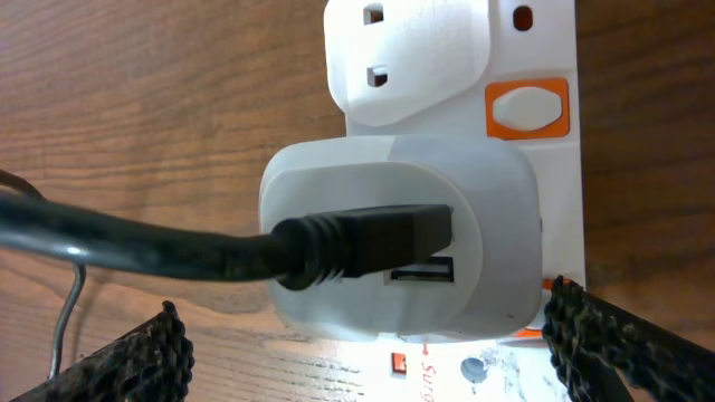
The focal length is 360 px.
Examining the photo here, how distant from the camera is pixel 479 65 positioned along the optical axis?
9.4cm

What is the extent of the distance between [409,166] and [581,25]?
0.268 ft

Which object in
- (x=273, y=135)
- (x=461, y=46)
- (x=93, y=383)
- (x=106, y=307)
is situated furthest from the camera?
(x=106, y=307)

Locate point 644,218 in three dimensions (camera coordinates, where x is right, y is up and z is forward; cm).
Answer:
(8.5, -0.6, 10.5)

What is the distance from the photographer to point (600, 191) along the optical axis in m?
0.109

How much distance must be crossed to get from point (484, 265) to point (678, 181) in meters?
0.077

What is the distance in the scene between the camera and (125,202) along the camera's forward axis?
0.655 ft

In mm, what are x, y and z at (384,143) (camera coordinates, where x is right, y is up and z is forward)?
(7, 12, 79)

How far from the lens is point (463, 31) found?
0.094m

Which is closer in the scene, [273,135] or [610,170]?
[610,170]

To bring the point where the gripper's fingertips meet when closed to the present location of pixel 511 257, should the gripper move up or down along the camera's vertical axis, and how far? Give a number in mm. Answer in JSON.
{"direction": "up", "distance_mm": 24}

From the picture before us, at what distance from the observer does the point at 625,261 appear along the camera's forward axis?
108 millimetres

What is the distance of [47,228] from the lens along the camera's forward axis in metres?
0.031

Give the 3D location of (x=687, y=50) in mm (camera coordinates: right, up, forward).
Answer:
(91, 41, 99)

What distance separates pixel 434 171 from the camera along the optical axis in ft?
0.230

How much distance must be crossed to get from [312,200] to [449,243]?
0.033 metres

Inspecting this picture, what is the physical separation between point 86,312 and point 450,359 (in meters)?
0.227

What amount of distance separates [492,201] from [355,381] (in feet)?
0.368

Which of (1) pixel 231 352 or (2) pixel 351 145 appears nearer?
(2) pixel 351 145

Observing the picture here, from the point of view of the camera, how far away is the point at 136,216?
0.644ft

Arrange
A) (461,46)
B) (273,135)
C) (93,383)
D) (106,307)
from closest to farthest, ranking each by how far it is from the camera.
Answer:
(93,383) < (461,46) < (273,135) < (106,307)

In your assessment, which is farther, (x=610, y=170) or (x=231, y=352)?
(x=231, y=352)

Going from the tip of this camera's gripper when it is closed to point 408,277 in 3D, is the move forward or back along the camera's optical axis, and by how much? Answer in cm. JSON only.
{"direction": "back", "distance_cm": 1.8}

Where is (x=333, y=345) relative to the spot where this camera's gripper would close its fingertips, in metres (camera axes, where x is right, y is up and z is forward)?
(-0.008, -0.026, 0.057)

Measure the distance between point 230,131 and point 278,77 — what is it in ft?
0.113

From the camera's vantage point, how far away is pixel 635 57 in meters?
0.103

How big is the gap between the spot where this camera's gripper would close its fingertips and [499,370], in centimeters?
4.3
